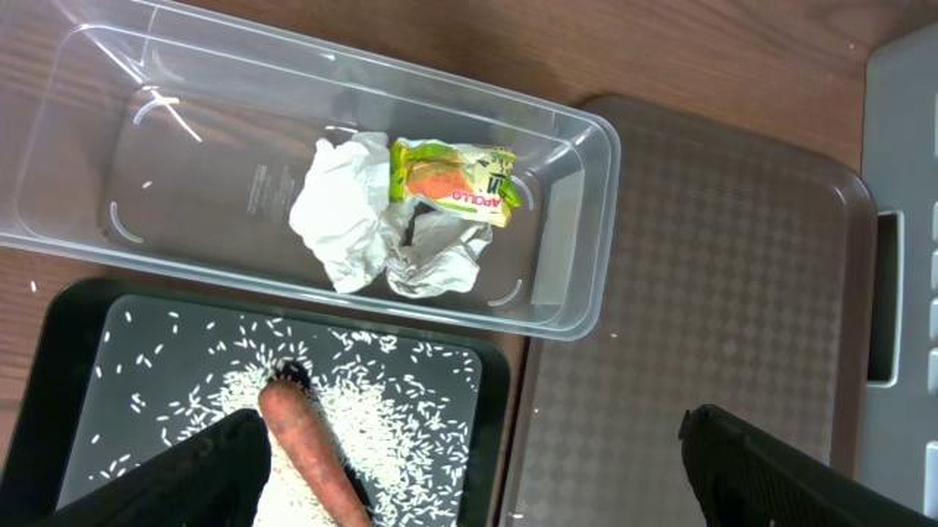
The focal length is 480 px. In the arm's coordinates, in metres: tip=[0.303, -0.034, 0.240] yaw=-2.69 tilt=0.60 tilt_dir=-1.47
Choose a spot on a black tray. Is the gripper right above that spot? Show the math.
Black tray: at (66, 353)
Going straight down, the gripper lands at: (390, 348)
Offset right in the picture ≈ -0.194 m
Offset up in the picture ≈ -0.001 m
Picture right, in the arm's axes = (cos(yaw), sin(yaw)) = (cos(-2.69), sin(-2.69)) = (-0.900, -0.436)
Picture up, in the arm's axes = (-sin(yaw), cos(yaw)) = (0.436, -0.900)
Move = offset right × picture right + offset up × picture up = -0.194 × (-0.900, -0.436) + (-0.001) × (0.436, -0.900) = (0.174, 0.085) m
Target = tip + move = (0.303, -0.034) + (0.174, 0.085) = (0.477, 0.051) m
Length of the move = √(0.174² + 0.085²) = 0.194 m
Lined up (within 0.02 m)? 0.194 ≥ 0.02, so no
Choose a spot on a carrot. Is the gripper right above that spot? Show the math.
Carrot: at (290, 417)
Going straight down, the gripper lands at: (390, 348)
Offset right in the picture ≈ -0.062 m
Offset up in the picture ≈ -0.040 m
Picture right, in the arm's axes = (cos(yaw), sin(yaw)) = (cos(-2.69), sin(-2.69)) = (-0.900, -0.436)
Picture up, in the arm's axes = (-sin(yaw), cos(yaw)) = (0.436, -0.900)
Move = offset right × picture right + offset up × picture up = -0.062 × (-0.900, -0.436) + (-0.040) × (0.436, -0.900) = (0.038, 0.063) m
Target = tip + move = (0.303, -0.034) + (0.038, 0.063) = (0.341, 0.029) m
Length of the move = √(0.038² + 0.063²) = 0.074 m
Lined up (within 0.02 m)? 0.074 ≥ 0.02, so no
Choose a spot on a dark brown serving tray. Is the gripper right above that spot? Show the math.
Dark brown serving tray: at (735, 327)
Going straight down, the gripper lands at: (390, 348)
Offset right in the picture ≈ 0.281 m
Offset up in the picture ≈ 0.016 m
Picture right, in the arm's axes = (cos(yaw), sin(yaw)) = (cos(-2.69), sin(-2.69)) = (-0.900, -0.436)
Picture up, in the arm's axes = (-sin(yaw), cos(yaw)) = (0.436, -0.900)
Move = offset right × picture right + offset up × picture up = 0.281 × (-0.900, -0.436) + 0.016 × (0.436, -0.900) = (-0.246, -0.137) m
Target = tip + move = (0.303, -0.034) + (-0.246, -0.137) = (0.057, -0.171) m
Length of the move = √((-0.246)² + (-0.137)²) = 0.282 m
Lined up (within 0.02 m)? 0.282 ≥ 0.02, so no
